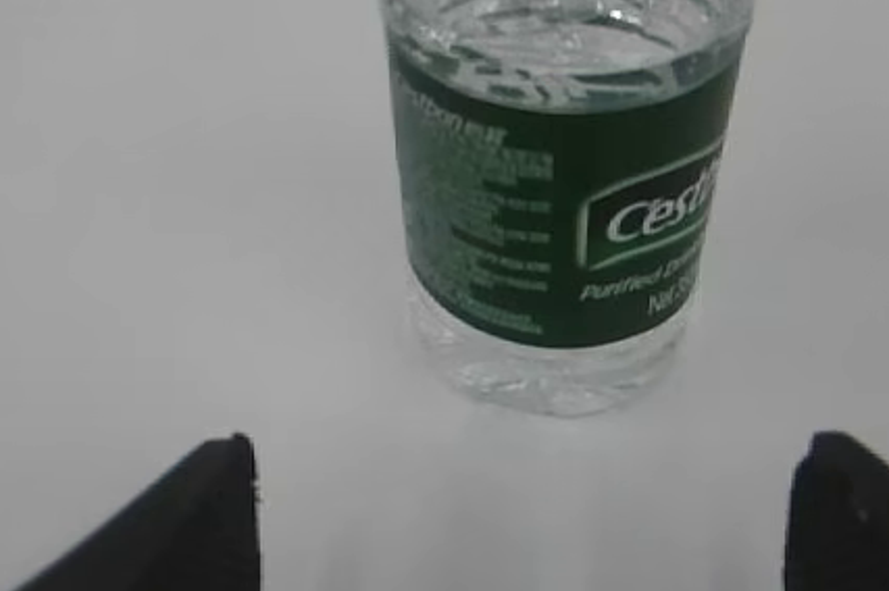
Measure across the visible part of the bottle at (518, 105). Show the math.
Actual span ≈ 5.5 cm
Endpoints: (392, 105), (731, 105)
Span in the image = 731 - 392 = 339 px
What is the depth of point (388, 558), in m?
0.186
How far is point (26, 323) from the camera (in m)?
0.224
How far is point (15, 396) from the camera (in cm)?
21.1
